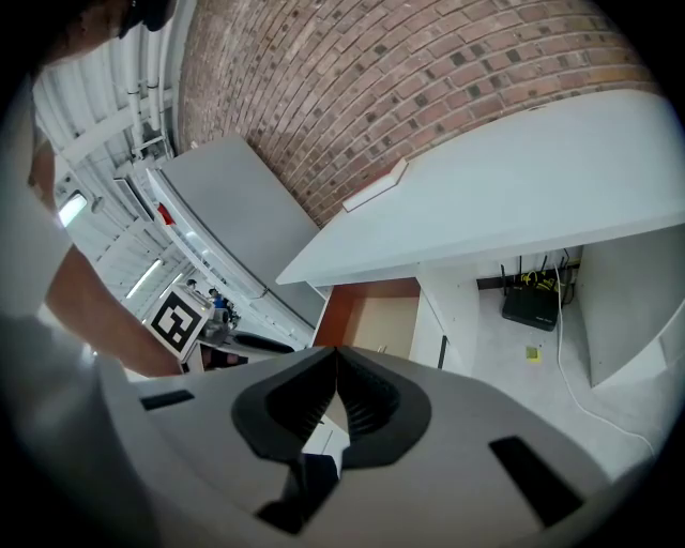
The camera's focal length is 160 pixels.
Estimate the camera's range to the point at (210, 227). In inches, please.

23.6 inches.

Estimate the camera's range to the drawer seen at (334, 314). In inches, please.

18.9 inches.

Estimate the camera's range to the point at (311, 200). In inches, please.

37.8 inches.

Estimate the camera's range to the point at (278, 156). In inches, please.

32.2 inches.

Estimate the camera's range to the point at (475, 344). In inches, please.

21.5 inches.

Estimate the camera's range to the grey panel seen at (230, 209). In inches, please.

26.3 inches.

